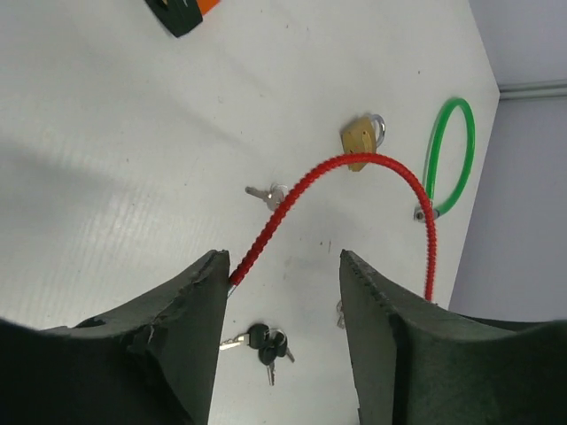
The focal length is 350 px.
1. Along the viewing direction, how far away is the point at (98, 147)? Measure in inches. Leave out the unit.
8.0
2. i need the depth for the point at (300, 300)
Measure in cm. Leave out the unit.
36.2
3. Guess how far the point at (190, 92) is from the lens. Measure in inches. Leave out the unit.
9.4
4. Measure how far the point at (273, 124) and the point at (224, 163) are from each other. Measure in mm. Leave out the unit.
61
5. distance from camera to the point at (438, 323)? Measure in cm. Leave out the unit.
7.3
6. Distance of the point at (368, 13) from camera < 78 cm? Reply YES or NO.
YES
